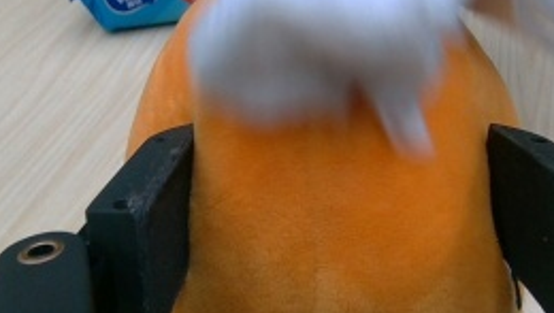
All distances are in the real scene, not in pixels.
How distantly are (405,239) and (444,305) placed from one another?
1.2 cm

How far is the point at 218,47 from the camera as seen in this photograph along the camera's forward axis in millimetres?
68

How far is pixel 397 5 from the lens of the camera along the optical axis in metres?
0.06

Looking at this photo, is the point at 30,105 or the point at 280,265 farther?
the point at 30,105

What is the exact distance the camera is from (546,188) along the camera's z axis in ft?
0.23

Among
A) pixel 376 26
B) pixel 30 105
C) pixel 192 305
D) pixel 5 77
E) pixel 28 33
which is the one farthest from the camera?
pixel 28 33

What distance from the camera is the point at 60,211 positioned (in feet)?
0.75

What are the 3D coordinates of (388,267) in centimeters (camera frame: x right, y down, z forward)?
(1.7, 1.7, 7.2)

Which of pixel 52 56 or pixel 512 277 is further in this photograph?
pixel 52 56

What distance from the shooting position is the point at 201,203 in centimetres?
8.1

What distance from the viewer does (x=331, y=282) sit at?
7.3cm

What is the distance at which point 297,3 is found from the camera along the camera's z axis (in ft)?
0.20

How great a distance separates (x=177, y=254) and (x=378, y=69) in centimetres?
4.3

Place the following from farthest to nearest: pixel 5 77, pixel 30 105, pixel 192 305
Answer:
1. pixel 5 77
2. pixel 30 105
3. pixel 192 305

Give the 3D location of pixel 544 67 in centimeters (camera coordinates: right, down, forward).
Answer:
(14.1, -4.7, 23.3)

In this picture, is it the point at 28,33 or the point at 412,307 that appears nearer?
the point at 412,307

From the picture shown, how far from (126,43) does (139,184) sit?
0.27m

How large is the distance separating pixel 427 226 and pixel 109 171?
0.647 feet

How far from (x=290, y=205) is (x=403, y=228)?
0.02 metres

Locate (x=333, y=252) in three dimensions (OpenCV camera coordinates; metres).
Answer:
(0.009, 0.015, 0.073)

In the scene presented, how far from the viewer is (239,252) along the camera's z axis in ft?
0.25

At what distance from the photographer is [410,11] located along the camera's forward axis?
0.202 ft
